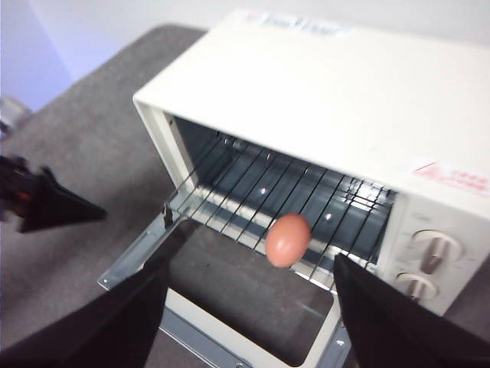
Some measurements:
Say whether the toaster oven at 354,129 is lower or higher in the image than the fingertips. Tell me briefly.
In the image, the toaster oven at 354,129 appears higher than the fingertips.
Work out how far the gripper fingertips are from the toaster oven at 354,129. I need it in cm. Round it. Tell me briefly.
About 21 cm from the toaster oven at 354,129.
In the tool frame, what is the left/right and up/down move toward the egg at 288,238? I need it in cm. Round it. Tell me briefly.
It's 4 cm right and 11 cm down.
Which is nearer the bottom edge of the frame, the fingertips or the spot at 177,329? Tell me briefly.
The spot at 177,329 is closer to the bottom edge than the fingertips.
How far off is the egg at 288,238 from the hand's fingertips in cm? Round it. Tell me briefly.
23 cm in a straight line.
